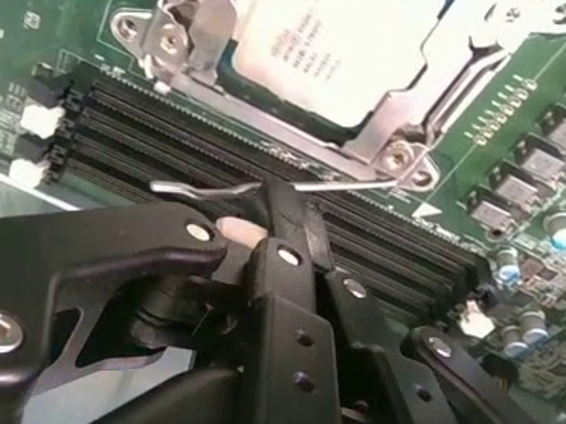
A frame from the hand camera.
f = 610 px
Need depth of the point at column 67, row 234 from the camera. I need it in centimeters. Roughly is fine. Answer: 9 centimeters.
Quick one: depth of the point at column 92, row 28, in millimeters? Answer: 166 millimeters.
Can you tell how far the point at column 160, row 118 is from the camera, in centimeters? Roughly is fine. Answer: 18 centimeters.
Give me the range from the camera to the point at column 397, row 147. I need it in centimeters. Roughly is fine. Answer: 17 centimeters.
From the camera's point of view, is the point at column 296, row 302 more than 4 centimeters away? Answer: Yes.
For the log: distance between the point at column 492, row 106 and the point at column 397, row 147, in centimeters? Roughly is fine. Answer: 3 centimeters.
